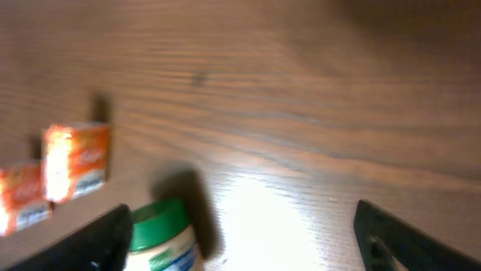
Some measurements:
- Where does the jar sit laterally compared with the fingertips? Reply in plain English.
- 0.064 metres to the left to line up with the jar.
- If the end effector travels 0.05 metres straight along where it's pointed, does it stop short of the jar?
- yes
